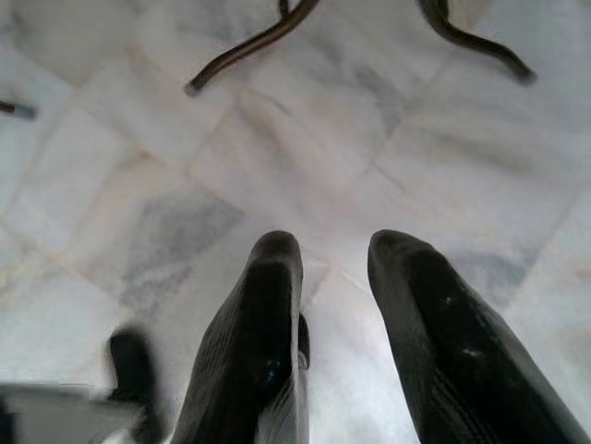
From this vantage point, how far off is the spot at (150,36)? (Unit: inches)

32.2

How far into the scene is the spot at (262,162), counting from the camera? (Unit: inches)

26.9

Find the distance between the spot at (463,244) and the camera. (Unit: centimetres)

64.3

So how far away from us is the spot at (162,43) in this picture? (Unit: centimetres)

80.5

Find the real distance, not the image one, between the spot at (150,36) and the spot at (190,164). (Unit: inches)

13.9

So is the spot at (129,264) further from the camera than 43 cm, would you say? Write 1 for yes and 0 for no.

1

